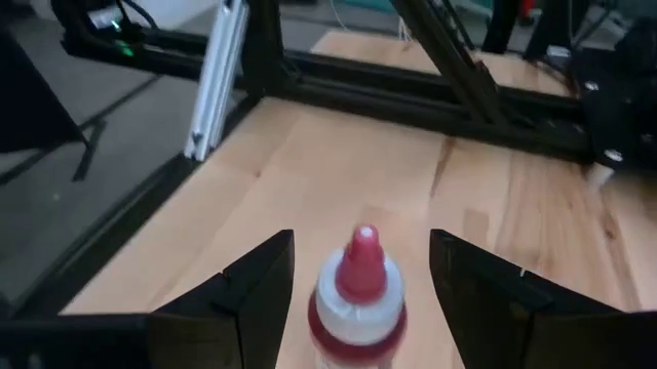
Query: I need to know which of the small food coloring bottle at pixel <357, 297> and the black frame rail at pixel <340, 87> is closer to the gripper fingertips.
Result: The small food coloring bottle.
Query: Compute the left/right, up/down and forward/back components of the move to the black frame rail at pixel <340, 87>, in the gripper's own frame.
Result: 4 mm left, 30 mm up and 263 mm forward.
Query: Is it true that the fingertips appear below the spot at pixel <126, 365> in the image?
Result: No.
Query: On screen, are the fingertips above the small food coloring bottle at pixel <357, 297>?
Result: Yes.
